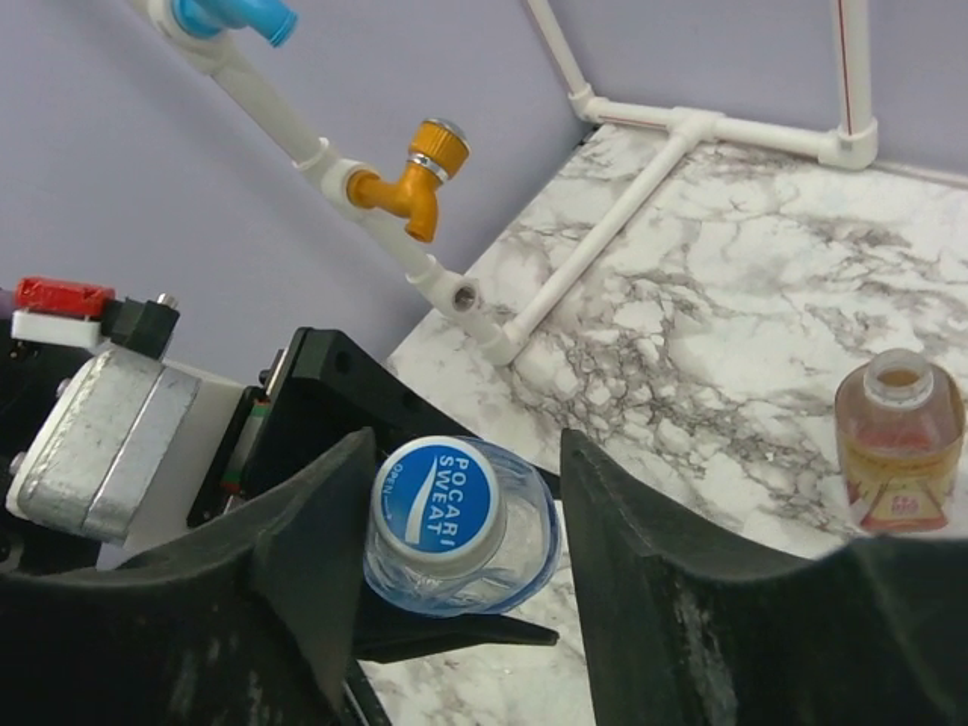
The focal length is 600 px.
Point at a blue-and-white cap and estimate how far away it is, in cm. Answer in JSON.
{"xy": [439, 505], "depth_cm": 13.3}
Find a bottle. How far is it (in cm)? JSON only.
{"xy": [465, 533], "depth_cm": 13.1}
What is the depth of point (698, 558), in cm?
7.0
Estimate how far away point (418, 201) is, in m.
0.396
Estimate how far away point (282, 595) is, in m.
0.079
